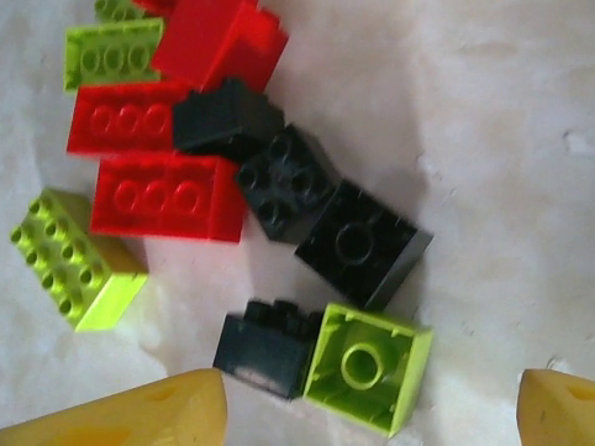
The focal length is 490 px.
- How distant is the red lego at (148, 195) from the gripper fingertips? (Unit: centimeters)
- 14.3 cm.
